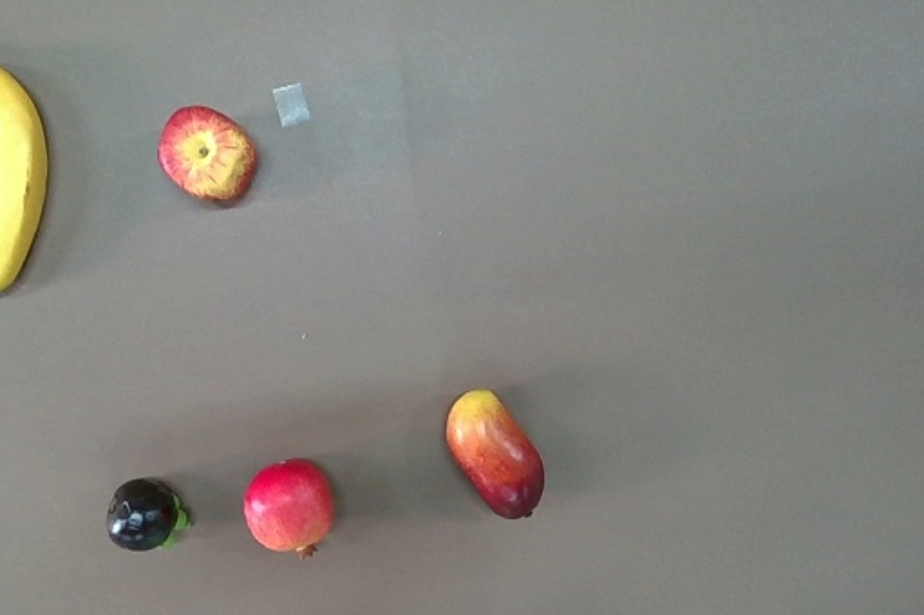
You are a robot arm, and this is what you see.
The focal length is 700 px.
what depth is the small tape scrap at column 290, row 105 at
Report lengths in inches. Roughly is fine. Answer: 23 inches
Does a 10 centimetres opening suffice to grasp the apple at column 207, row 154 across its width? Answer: Yes
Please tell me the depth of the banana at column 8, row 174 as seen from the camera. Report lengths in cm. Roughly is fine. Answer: 55 centimetres
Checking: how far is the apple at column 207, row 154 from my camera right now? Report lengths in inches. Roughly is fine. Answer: 21 inches
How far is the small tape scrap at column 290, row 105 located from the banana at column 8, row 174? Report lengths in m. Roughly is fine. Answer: 0.23 metres
